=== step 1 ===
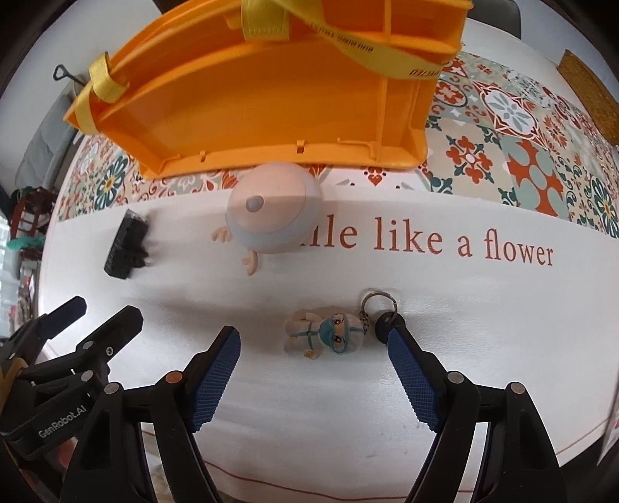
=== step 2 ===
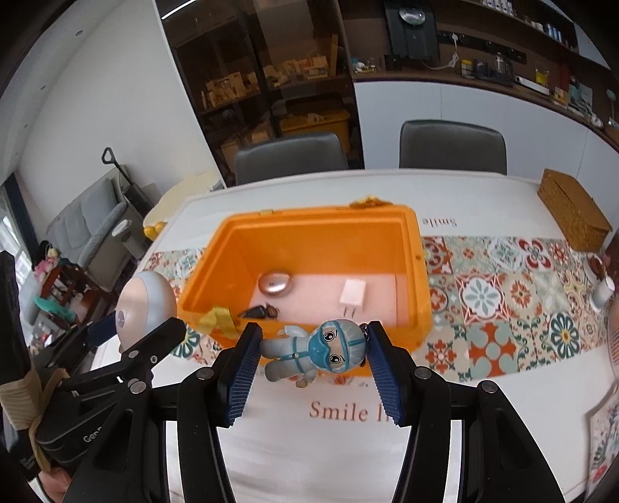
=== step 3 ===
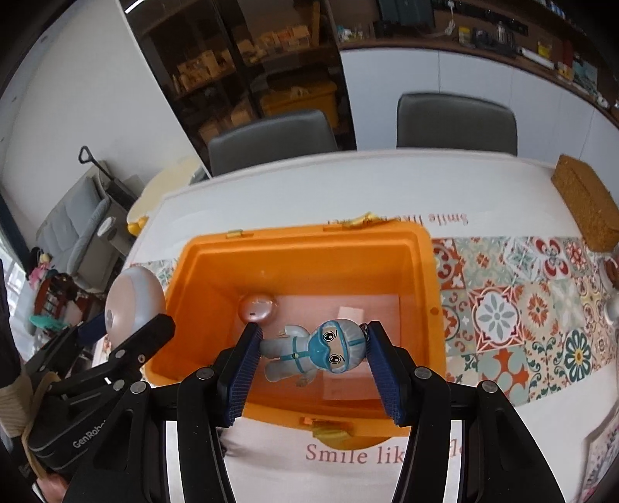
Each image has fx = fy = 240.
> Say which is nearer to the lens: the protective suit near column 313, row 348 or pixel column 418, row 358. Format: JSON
{"value": "protective suit near column 313, row 348"}
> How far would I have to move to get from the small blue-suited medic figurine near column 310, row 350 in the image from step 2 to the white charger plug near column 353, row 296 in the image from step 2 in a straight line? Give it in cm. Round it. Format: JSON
{"value_cm": 26}
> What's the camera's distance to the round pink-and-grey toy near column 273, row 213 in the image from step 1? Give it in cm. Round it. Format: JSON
{"value_cm": 15}
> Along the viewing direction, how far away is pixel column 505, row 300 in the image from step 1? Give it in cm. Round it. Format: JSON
{"value_cm": 14}
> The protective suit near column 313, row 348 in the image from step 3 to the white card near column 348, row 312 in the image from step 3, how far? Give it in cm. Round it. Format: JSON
{"value_cm": 21}
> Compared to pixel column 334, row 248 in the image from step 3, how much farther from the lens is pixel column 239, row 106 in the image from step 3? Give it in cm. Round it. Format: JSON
{"value_cm": 77}
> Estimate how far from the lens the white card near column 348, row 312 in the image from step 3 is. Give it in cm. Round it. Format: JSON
{"value_cm": 31}
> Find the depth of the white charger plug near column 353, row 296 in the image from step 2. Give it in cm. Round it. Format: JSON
{"value_cm": 36}
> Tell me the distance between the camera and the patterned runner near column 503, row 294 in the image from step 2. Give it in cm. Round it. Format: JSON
{"value_cm": 32}
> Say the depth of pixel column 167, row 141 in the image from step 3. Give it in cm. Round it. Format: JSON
{"value_cm": 131}
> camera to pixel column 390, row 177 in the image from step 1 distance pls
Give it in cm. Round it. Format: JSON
{"value_cm": 17}
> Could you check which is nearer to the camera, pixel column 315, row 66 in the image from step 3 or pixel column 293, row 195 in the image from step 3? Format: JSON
{"value": "pixel column 293, row 195 in the image from step 3"}
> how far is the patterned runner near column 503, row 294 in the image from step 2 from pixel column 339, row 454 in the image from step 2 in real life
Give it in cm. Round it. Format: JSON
{"value_cm": 37}
